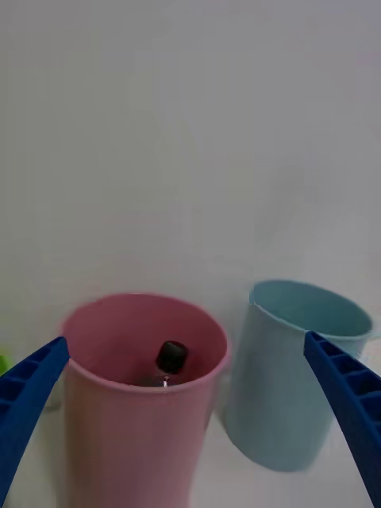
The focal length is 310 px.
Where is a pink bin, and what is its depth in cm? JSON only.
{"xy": [135, 421], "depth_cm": 24.2}
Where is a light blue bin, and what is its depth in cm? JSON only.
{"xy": [298, 374], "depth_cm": 37.0}
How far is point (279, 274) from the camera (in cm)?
54.4
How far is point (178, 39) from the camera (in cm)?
38.7
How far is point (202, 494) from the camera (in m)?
0.376
